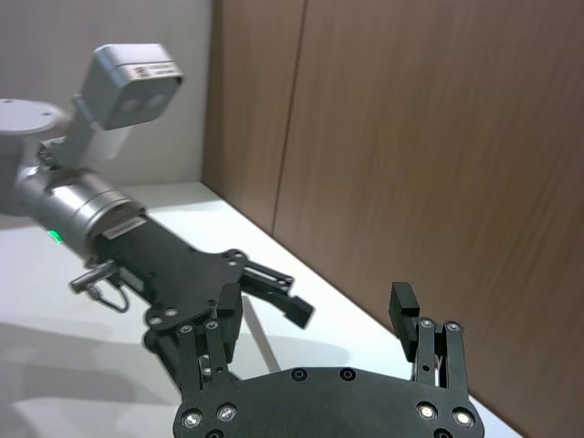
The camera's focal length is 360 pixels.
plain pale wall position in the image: (100, 27)
